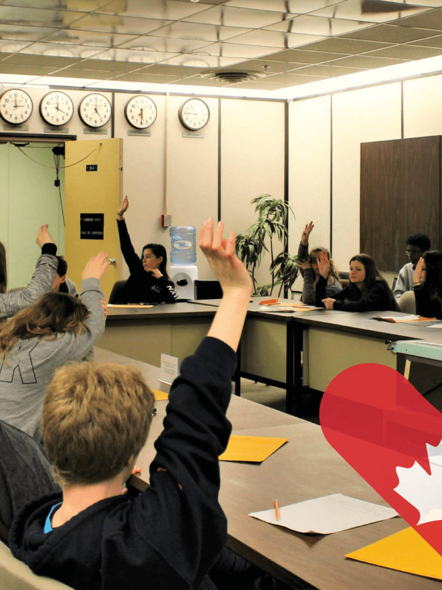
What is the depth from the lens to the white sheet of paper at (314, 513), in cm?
180.2
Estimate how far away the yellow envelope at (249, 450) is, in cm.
238.7
